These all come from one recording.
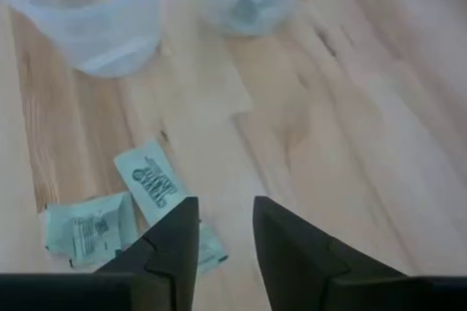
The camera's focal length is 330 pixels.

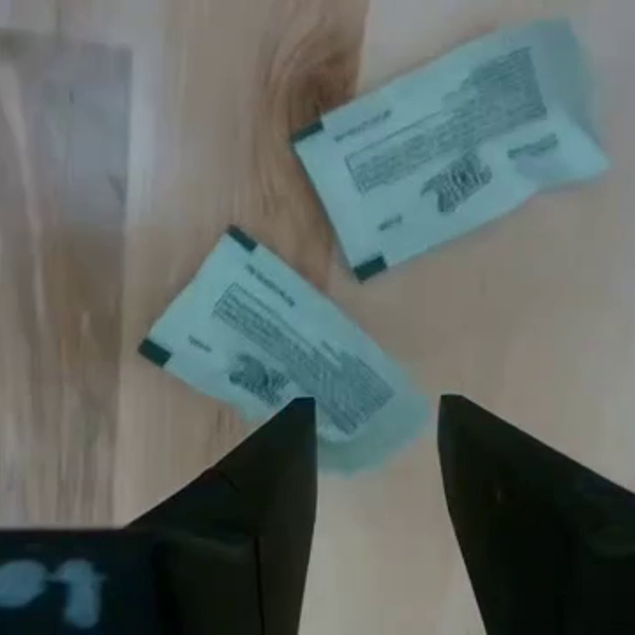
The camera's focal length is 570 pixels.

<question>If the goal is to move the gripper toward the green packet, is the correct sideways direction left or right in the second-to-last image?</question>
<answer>Left</answer>
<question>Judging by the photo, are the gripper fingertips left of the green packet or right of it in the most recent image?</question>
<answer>Left</answer>
